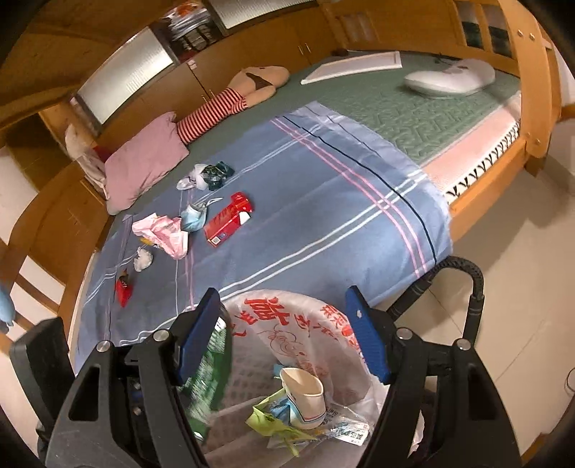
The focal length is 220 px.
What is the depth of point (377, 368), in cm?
6.4
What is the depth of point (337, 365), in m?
0.206
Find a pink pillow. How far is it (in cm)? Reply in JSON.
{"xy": [154, 152], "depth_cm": 90.7}
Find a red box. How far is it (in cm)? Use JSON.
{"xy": [226, 221], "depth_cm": 37.6}
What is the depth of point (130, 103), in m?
1.049
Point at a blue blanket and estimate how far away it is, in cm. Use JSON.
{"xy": [346, 212], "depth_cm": 30.7}
